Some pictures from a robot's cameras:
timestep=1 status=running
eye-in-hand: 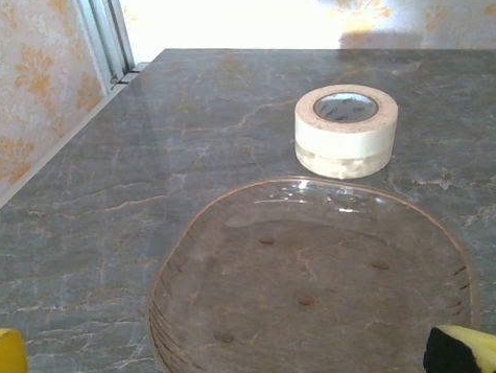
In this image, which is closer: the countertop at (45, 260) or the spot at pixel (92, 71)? the countertop at (45, 260)
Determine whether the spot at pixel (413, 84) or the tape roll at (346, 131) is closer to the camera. the tape roll at (346, 131)
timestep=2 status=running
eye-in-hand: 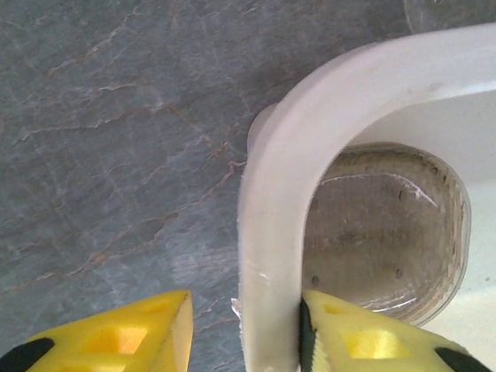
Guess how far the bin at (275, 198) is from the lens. 3.6 inches
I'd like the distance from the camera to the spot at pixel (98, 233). 10.0 inches
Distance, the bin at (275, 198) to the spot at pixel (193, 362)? 10.2 inches
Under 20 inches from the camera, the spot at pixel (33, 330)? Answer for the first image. yes
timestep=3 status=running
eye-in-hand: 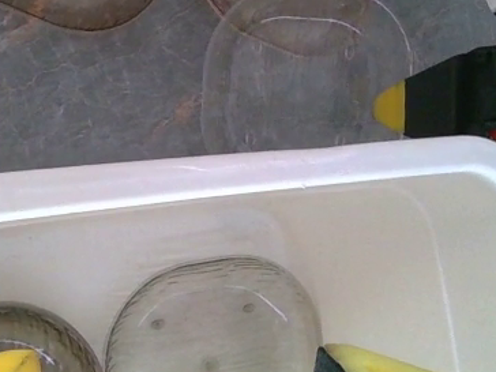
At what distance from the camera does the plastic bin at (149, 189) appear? 6.3 inches
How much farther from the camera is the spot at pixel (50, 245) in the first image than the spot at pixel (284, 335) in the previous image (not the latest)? 6.2 inches
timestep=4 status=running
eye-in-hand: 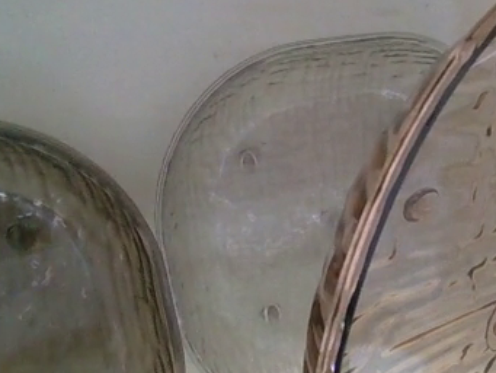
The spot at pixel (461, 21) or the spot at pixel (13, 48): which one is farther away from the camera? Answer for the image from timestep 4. the spot at pixel (461, 21)
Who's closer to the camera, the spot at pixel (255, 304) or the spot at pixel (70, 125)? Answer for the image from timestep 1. the spot at pixel (255, 304)
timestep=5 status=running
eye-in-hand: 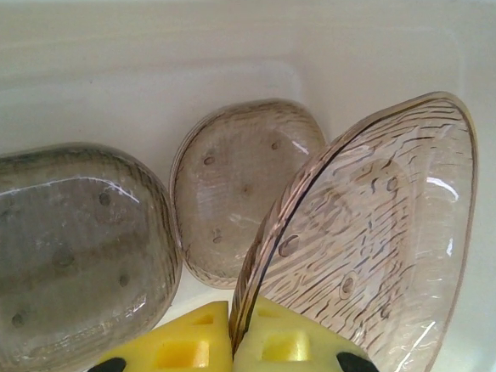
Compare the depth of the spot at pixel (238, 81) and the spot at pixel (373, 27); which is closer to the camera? the spot at pixel (238, 81)
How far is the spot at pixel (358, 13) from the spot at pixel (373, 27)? 1.0 inches
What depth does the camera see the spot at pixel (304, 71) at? 11.7 inches
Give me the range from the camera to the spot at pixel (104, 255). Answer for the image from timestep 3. 12.8 inches
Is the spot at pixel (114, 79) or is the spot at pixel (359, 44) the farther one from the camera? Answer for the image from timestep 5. the spot at pixel (359, 44)
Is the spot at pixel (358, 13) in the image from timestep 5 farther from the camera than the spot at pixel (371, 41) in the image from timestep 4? yes
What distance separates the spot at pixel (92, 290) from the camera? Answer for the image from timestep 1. 8.8 inches
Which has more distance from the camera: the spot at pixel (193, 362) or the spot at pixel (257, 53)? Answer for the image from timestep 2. the spot at pixel (193, 362)
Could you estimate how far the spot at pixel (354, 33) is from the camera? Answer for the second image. 9.5 inches
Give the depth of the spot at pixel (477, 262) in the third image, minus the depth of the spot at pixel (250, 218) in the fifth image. -1.8 inches
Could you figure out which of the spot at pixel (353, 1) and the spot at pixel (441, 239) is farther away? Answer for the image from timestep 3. the spot at pixel (353, 1)
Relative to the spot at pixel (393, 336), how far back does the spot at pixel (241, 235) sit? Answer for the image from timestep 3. 2.3 inches
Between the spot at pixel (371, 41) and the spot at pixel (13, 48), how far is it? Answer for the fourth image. 4.8 inches
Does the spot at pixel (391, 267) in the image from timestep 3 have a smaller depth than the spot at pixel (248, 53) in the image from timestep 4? no
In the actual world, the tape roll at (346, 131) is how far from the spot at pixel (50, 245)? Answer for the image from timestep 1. 7.9 inches
